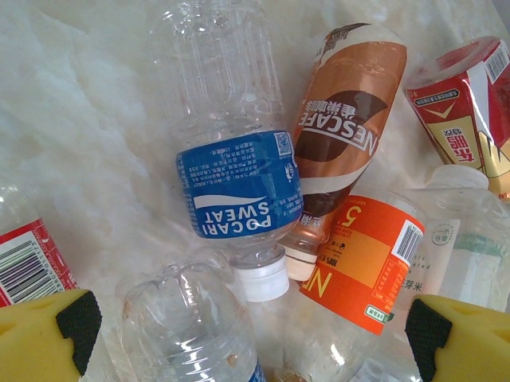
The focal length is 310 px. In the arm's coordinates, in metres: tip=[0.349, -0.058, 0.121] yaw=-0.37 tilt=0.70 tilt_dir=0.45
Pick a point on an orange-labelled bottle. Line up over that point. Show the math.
Orange-labelled bottle: at (362, 263)
Going straight down, the gripper lands at: (180, 266)
Offset right in the image ≈ 0.109 m
Offset up in the image ≈ -0.005 m
Image right, in the arm's axes = (cos(yaw), sin(yaw)) = (cos(-0.37), sin(-0.37)) = (0.932, -0.362)
Image up, in the arm's axes = (-sin(yaw), cos(yaw)) = (0.362, 0.932)
Move = offset right · image right + offset up · image up = 0.109 · (0.932, -0.362) + (-0.005) · (0.362, 0.932) = (0.100, -0.044) m
Goal = tip + move = (0.349, -0.058) + (0.100, -0.044) = (0.449, -0.102) m
Length of the move = √(0.100² + (-0.044)²) = 0.109 m
Already lined up (within 0.02 m)? 0.109 ≥ 0.02, so no
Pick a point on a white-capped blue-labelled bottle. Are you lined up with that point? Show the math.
White-capped blue-labelled bottle: at (240, 183)
Going straight down, the gripper lands at: (180, 266)
Offset right in the image ≈ 0.021 m
Offset up in the image ≈ 0.042 m
Image right, in the arm's axes = (cos(yaw), sin(yaw)) = (cos(-0.37), sin(-0.37)) = (0.932, -0.362)
Image up, in the arm's axes = (-sin(yaw), cos(yaw)) = (0.362, 0.932)
Move = offset right · image right + offset up · image up = 0.021 · (0.932, -0.362) + 0.042 · (0.362, 0.932) = (0.035, 0.032) m
Goal = tip + move = (0.349, -0.058) + (0.035, 0.032) = (0.384, -0.026) m
Length of the move = √(0.035² + 0.032²) = 0.047 m
Lined up (within 0.02 m)? 0.047 ≥ 0.02, so no
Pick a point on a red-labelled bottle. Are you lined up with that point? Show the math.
Red-labelled bottle: at (462, 104)
Going straight down, the gripper lands at: (180, 266)
Offset right in the image ≈ 0.224 m
Offset up in the image ≈ 0.114 m
Image right, in the arm's axes = (cos(yaw), sin(yaw)) = (cos(-0.37), sin(-0.37)) = (0.932, -0.362)
Image up, in the arm's axes = (-sin(yaw), cos(yaw)) = (0.362, 0.932)
Move = offset right · image right + offset up · image up = 0.224 · (0.932, -0.362) + 0.114 · (0.362, 0.932) = (0.250, 0.025) m
Goal = tip + move = (0.349, -0.058) + (0.250, 0.025) = (0.599, -0.033) m
Length of the move = √(0.250² + 0.025²) = 0.251 m
Lined up (within 0.02 m)? 0.251 ≥ 0.02, so no
